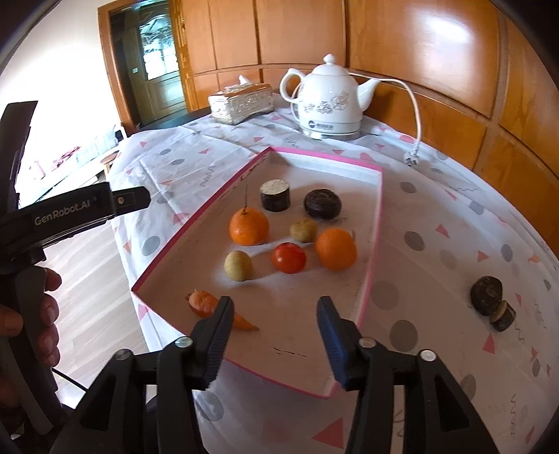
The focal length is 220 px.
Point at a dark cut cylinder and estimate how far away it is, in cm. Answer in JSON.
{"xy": [275, 195], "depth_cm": 24.2}
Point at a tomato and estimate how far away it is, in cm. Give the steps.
Position in the image: (289, 257)
Opposite edges: (272, 253), (305, 264)
Size in the image = √((305 - 272)² + (264 - 253)²) = 35 px
Actual size ≈ 3.1 cm
Distance from the camera = focal length × actual size / size in the image = 220 × 3.1 / 35 = 19.5 cm
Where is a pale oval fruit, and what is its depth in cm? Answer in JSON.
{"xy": [238, 265], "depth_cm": 18.6}
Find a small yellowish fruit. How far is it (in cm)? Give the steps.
Position in the image: (303, 231)
Opposite edges: (289, 231), (317, 231)
Size in the image = 317 - 289 = 28 px
Actual size ≈ 2.8 cm
Distance from the camera = focal length × actual size / size in the image = 220 × 2.8 / 28 = 22.0 cm
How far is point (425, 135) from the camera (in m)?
0.354
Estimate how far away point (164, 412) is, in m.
0.040
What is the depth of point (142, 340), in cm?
65.0
